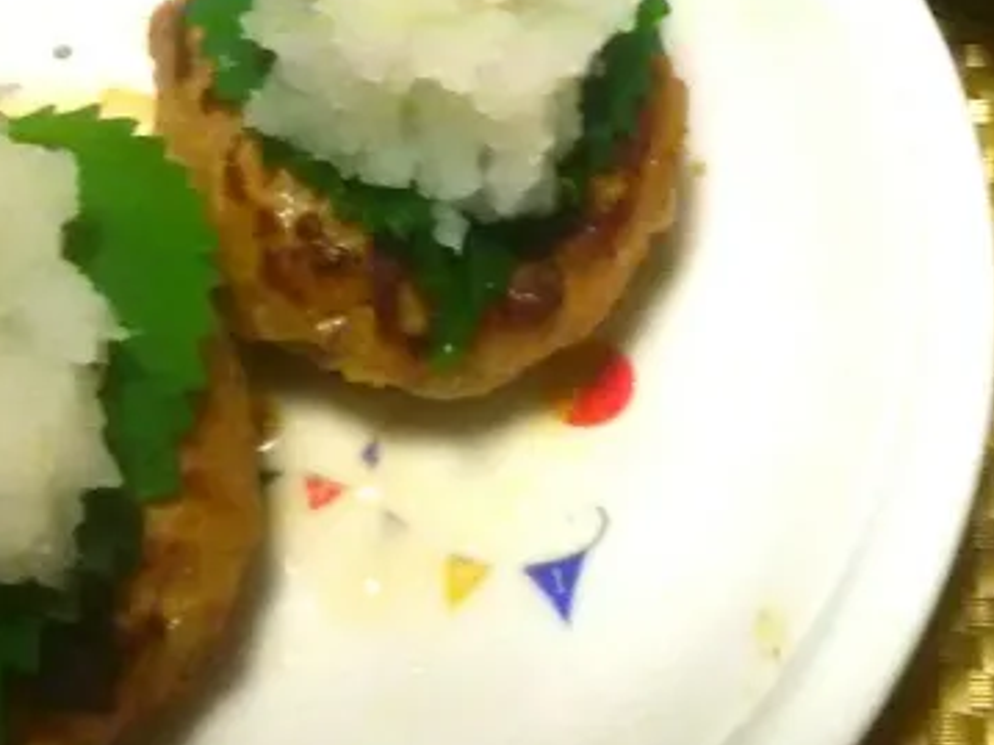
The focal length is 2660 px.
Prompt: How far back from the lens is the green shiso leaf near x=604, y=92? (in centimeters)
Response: The green shiso leaf near x=604, y=92 has a depth from the camera of 39.6 cm.

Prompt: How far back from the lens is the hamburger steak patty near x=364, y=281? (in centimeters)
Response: The hamburger steak patty near x=364, y=281 has a depth from the camera of 38.6 cm.

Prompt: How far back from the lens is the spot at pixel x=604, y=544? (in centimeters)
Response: The spot at pixel x=604, y=544 has a depth from the camera of 38.8 cm.

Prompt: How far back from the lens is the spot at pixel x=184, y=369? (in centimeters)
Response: The spot at pixel x=184, y=369 has a depth from the camera of 36.7 cm.

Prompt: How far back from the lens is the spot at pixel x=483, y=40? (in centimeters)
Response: The spot at pixel x=483, y=40 has a depth from the camera of 37.6 cm.

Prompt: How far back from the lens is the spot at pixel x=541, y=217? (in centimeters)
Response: The spot at pixel x=541, y=217 has a depth from the camera of 39.0 cm.

